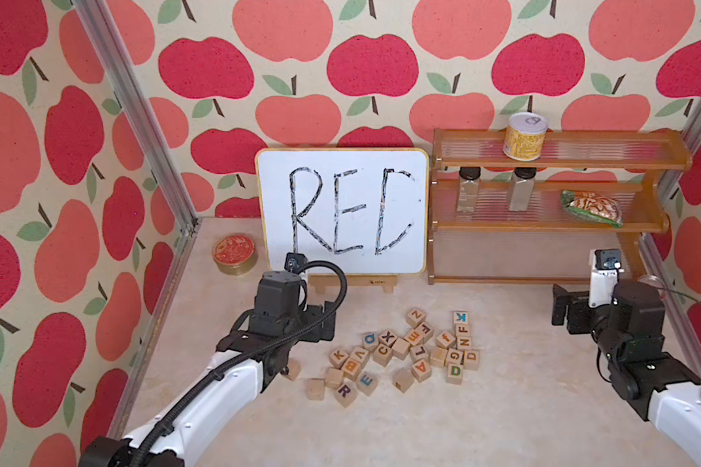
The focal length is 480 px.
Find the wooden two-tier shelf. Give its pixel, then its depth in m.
(585, 211), 0.972 m
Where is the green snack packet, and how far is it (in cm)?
(604, 209), 96.2 cm
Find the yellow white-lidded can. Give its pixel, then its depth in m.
(521, 145), 0.903 m
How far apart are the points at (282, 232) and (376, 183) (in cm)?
22.7
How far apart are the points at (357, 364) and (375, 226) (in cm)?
28.6
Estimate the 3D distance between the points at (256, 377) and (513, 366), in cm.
56.7
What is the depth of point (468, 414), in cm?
90.9
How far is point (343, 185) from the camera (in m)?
0.969
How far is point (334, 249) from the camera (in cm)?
102.6
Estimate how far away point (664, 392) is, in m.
0.572
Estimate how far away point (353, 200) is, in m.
0.979
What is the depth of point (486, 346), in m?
0.993
